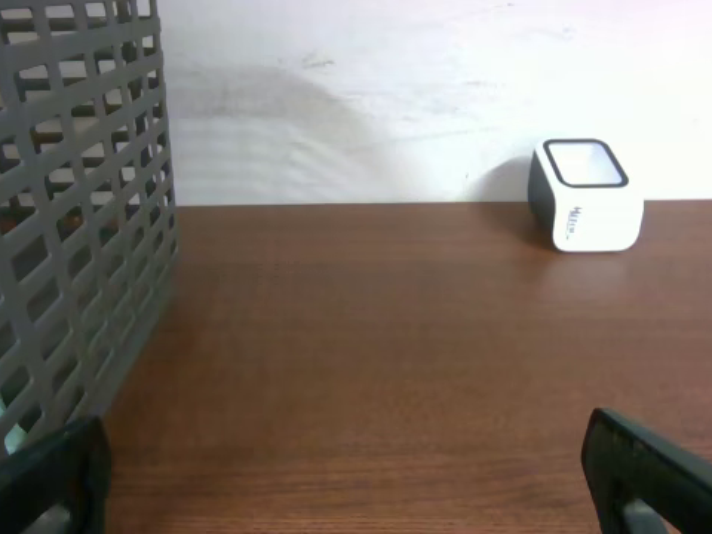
For the spot at pixel [238, 175] and the spot at pixel [405, 43], which is farther from the camera? Answer in a sentence.
The farther one is the spot at pixel [238, 175].
For the spot at pixel [356, 441] and the spot at pixel [48, 273], which is farther from the camera? Answer in a sentence.
The farther one is the spot at pixel [356, 441].
For the spot at pixel [227, 411] and the spot at pixel [643, 321], which is farther from the camera? Answer in a sentence.
The farther one is the spot at pixel [643, 321].
How far does the spot at pixel [423, 245] lie from the point of view of this shot? Answer in a sentence.
It's about 53.1 cm away.
What's the spatial distance between the spot at pixel [227, 411] and the spot at pixel [405, 43]? Tell me briefly.
About 43.8 cm apart.
Distance between the spot at pixel [423, 245] and the spot at pixel [238, 175] please
Tell me briefly.
Close to 26.4 cm.
If I drew a straight line from the spot at pixel [356, 441] to the spot at pixel [643, 321], how long would it be? Tell me briefly.
Straight line: 27.1 cm.
